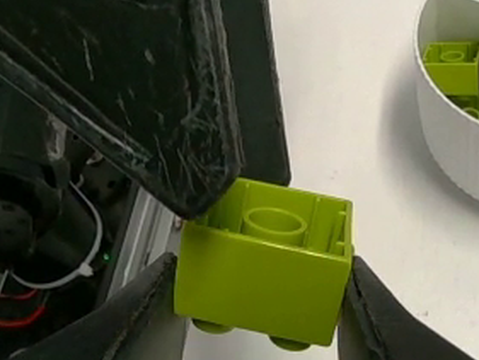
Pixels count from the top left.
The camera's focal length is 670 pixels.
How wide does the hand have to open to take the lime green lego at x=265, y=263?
Roughly 1.2 inches.
